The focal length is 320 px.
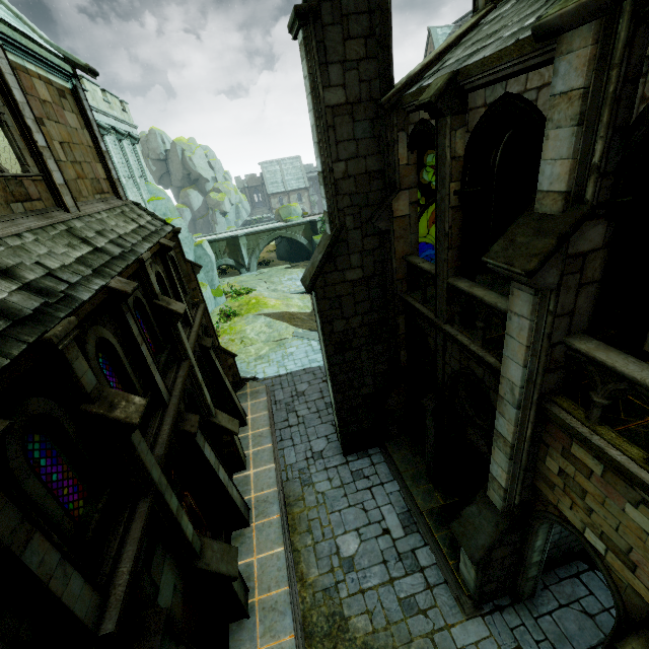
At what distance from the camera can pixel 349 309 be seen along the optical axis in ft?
35.2

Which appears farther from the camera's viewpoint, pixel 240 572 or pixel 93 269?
pixel 240 572

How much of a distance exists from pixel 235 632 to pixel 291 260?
121ft

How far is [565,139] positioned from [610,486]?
16.5 ft

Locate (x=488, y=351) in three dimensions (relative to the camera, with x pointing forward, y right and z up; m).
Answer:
(7.20, 3.63, -0.60)

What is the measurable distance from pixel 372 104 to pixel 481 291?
220 inches

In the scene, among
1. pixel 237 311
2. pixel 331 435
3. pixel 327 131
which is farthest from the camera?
pixel 237 311

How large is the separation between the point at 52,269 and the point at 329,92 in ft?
24.1

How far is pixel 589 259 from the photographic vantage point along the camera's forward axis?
4602 mm

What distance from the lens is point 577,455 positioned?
539 centimetres

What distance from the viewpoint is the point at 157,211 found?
24.9 metres

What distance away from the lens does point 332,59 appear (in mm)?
7816

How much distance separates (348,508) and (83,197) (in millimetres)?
13225

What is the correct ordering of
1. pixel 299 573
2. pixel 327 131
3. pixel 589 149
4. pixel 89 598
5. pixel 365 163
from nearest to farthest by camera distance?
pixel 589 149 < pixel 89 598 < pixel 327 131 < pixel 365 163 < pixel 299 573

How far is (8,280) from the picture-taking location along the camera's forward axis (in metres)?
5.19

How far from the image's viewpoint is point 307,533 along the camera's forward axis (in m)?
10.9

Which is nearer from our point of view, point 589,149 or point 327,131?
point 589,149

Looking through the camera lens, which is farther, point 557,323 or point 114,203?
point 114,203

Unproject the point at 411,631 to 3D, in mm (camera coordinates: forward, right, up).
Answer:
(8367, 2236, -7910)

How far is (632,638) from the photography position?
482 cm

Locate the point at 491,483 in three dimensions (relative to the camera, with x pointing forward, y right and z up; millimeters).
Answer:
(7332, 3769, -3586)

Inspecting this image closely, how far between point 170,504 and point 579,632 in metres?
10.2

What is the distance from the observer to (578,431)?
5.02 m
